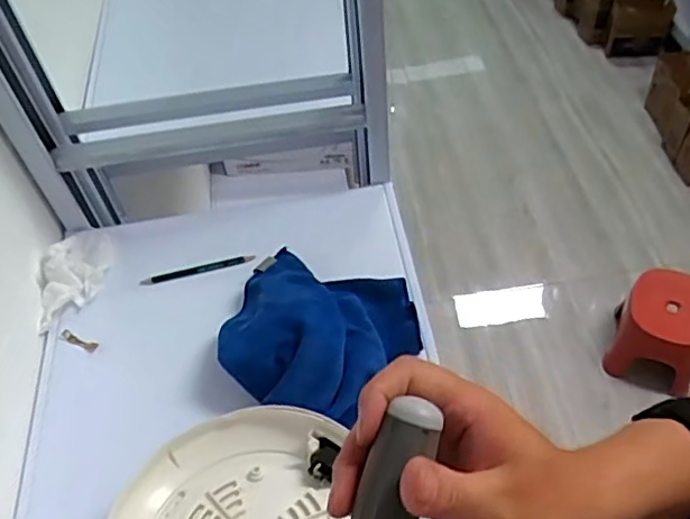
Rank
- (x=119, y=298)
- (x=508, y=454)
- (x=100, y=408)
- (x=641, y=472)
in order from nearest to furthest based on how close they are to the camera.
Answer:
1. (x=508, y=454)
2. (x=641, y=472)
3. (x=100, y=408)
4. (x=119, y=298)

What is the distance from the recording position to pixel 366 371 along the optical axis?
607 mm

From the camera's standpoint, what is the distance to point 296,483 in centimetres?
52.2

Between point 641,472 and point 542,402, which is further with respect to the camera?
point 542,402

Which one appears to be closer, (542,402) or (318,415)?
(318,415)

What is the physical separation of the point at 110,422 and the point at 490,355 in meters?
1.49

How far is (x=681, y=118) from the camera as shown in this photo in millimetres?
2086

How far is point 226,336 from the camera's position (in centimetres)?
65.8

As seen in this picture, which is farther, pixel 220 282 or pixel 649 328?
pixel 649 328

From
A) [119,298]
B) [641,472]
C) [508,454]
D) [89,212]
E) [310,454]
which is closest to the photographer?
[508,454]

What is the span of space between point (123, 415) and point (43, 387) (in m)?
0.11

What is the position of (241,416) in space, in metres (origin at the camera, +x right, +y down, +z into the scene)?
(-0.088, 0.135, 0.556)

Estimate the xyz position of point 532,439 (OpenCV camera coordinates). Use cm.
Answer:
(9.0, 8.7, 30.7)

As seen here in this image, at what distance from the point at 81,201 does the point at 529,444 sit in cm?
68.1

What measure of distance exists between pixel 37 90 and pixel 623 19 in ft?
8.05

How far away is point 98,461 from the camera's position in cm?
61.3

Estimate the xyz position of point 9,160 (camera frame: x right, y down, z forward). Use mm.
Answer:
(-363, -107, 713)

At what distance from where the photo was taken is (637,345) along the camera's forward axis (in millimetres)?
1606

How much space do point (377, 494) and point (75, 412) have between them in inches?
17.91

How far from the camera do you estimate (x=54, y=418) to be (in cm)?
64.5

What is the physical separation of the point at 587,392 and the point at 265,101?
4.920ft

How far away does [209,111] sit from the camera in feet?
2.61

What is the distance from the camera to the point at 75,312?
2.391 ft
